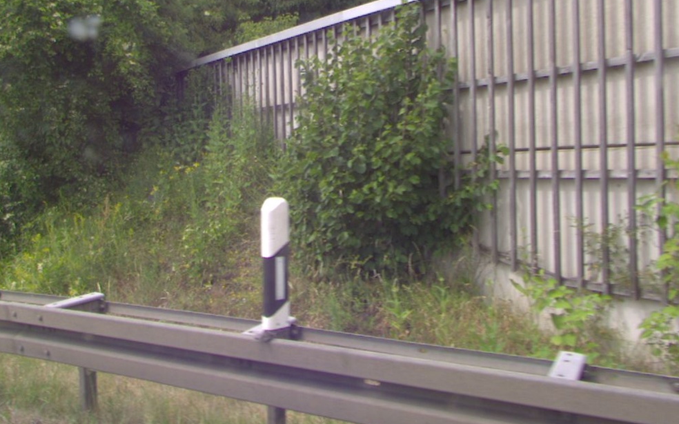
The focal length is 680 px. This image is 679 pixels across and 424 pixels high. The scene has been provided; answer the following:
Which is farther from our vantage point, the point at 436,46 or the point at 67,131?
the point at 67,131

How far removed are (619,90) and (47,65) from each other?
7161 millimetres

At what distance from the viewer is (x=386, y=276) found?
642 centimetres

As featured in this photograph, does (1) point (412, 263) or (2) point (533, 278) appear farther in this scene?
(1) point (412, 263)

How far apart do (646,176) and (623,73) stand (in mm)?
724

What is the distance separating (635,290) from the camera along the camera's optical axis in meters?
5.07

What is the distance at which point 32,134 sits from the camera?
388 inches

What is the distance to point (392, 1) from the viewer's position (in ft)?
21.9

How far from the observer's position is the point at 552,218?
18.5 ft

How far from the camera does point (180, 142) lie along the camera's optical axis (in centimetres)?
1084

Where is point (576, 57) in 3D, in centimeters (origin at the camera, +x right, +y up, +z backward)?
(177, 113, -535)

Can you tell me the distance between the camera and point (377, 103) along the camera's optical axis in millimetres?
6143

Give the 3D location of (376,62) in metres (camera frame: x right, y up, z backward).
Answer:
(0.36, 1.47, -6.94)

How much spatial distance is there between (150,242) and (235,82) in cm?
270

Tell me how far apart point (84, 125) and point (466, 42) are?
602 cm

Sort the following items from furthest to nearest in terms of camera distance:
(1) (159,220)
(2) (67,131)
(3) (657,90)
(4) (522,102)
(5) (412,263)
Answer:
(2) (67,131) > (1) (159,220) > (5) (412,263) > (4) (522,102) > (3) (657,90)

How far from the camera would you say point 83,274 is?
760 centimetres

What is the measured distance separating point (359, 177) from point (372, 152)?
0.28 meters

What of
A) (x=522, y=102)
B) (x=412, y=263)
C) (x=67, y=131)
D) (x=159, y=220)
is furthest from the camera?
(x=67, y=131)

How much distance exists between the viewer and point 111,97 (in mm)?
9744

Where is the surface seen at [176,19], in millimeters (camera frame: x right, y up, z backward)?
(-2739, 3106, -10978)

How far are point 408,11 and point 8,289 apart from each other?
17.6 feet
